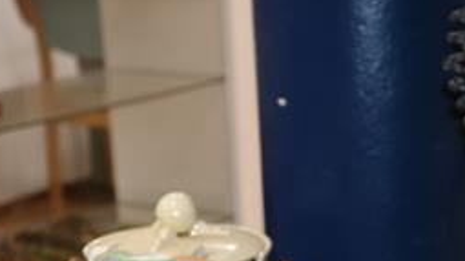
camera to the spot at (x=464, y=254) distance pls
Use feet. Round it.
5ft
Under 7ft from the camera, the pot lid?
Yes
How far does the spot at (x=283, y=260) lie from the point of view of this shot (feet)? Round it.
4ft
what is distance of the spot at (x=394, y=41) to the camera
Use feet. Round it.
4ft
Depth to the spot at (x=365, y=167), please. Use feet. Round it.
4ft
